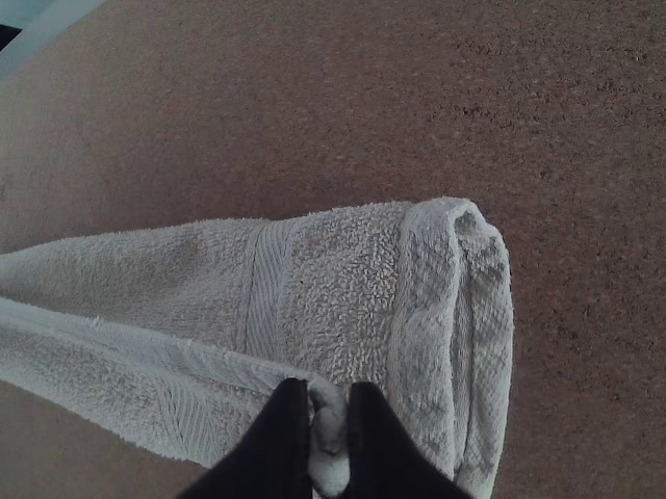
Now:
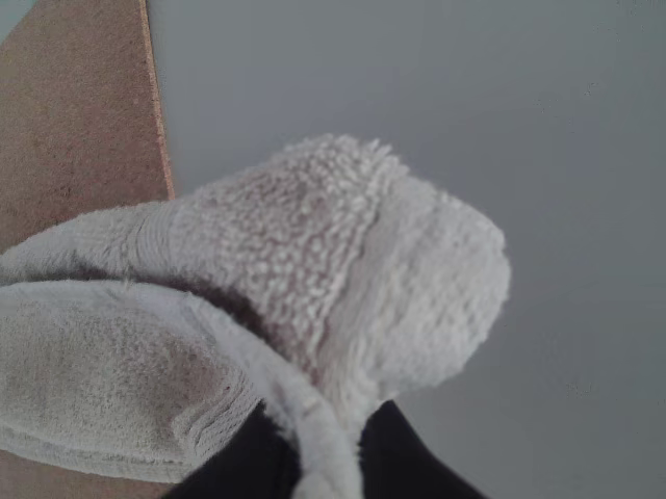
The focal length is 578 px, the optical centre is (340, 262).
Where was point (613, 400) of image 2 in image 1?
out of view
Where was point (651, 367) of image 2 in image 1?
out of view
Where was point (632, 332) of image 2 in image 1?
out of view
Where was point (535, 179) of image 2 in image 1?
out of view
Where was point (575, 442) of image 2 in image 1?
out of view
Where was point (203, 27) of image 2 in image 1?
out of view
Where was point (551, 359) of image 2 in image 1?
out of view
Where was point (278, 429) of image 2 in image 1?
on the gripper
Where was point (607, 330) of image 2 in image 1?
out of view
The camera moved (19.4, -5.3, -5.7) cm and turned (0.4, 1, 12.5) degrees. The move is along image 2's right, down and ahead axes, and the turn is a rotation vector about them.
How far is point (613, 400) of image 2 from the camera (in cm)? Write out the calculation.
Match in image 1: out of view, so can't triangulate
Depth by eye ≈ 12.5 cm
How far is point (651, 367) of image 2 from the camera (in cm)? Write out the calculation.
Match in image 1: out of view, so can't triangulate
Depth by eye ≈ 12.1 cm
